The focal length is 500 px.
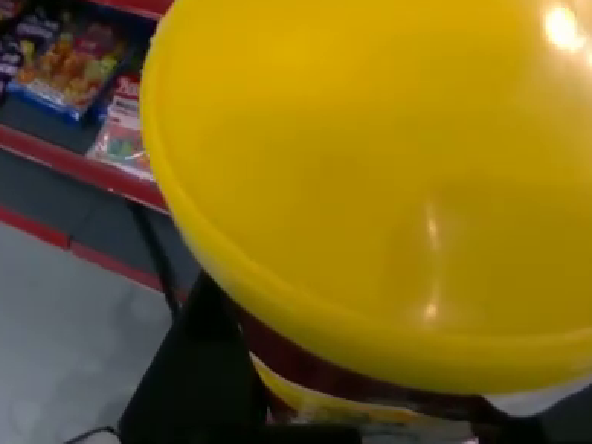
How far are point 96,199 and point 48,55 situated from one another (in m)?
0.433

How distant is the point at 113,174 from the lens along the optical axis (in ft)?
2.620

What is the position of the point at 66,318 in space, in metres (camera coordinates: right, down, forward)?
(-0.547, 0.231, 1.231)

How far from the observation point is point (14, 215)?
1256 millimetres

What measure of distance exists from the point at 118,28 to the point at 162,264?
0.505m

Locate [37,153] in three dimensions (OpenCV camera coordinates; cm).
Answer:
(-42.8, -11.4, 85.0)

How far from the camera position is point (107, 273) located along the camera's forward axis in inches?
49.65

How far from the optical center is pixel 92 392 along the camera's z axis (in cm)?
116.0

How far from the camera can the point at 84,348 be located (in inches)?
47.21

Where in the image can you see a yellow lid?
(434, 164)

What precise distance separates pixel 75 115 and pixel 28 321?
0.654 meters

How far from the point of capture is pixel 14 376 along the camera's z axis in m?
1.193

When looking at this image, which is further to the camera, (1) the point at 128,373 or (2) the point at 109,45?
(1) the point at 128,373

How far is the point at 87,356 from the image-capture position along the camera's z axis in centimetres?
119.2

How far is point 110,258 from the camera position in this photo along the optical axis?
1174 millimetres

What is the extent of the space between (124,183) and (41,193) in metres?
0.583

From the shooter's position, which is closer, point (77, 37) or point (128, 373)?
point (77, 37)
